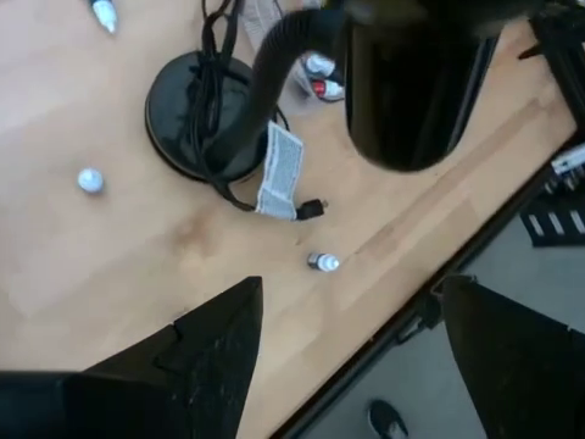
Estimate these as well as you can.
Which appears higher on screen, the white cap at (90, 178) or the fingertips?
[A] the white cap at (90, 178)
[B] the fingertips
A
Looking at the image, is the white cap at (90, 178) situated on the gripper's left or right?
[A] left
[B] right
A
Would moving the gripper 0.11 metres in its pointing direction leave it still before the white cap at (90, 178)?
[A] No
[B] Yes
B
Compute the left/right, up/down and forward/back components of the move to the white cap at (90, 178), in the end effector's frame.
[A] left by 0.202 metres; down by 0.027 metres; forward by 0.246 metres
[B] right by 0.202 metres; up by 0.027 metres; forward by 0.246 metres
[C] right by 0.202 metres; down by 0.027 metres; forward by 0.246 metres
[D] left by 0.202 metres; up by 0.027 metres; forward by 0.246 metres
A
